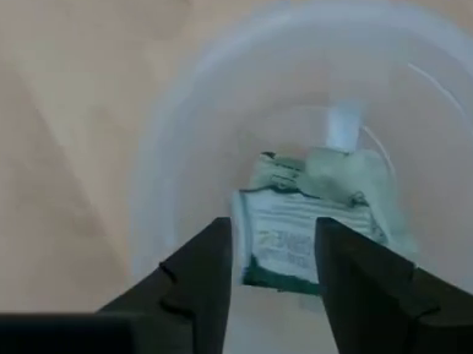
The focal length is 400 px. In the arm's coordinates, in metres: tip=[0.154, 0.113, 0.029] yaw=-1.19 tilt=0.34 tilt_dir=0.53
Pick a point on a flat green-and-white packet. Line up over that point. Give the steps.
Flat green-and-white packet: pixel (283, 237)
Going straight down, the gripper lands at: (268, 223)
Gap right in the image ≈ 0.004 m
Gap up in the image ≈ -0.005 m
Image right, in the arm's axes = (cos(yaw), sin(yaw)) = (cos(-1.19), sin(-1.19)) = (0.372, -0.928)
Image up, in the arm's axes = (-sin(yaw), cos(yaw)) = (0.928, 0.372)
Move = gap right · image right + gap up · image up = 0.004 · (0.372, -0.928) + (-0.005) · (0.928, 0.372) = (-0.003, -0.006) m
Goal = tip + move = (0.154, 0.113) + (-0.003, -0.006) = (0.151, 0.107) m
Length of the move = √((-0.003)² + (-0.006)²) = 0.007 m
Lined up to begin with (within 0.02 m)? 0.007 < 0.02, so yes
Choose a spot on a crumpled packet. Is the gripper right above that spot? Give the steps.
Crumpled packet: pixel (332, 173)
Going straight down, the gripper lands at: (268, 223)
Gap right in the image ≈ 0.021 m
Gap up in the image ≈ 0.015 m
Image right, in the arm's axes = (cos(yaw), sin(yaw)) = (cos(-1.19), sin(-1.19)) = (0.372, -0.928)
Image up, in the arm's axes = (-sin(yaw), cos(yaw)) = (0.928, 0.372)
Move = gap right · image right + gap up · image up = 0.021 · (0.372, -0.928) + 0.015 · (0.928, 0.372) = (0.022, -0.014) m
Goal = tip + move = (0.154, 0.113) + (0.022, -0.014) = (0.176, 0.099) m
Length of the move = √(0.022² + (-0.014)²) = 0.026 m
Lined up (within 0.02 m)? 0.026 ≥ 0.02, so no
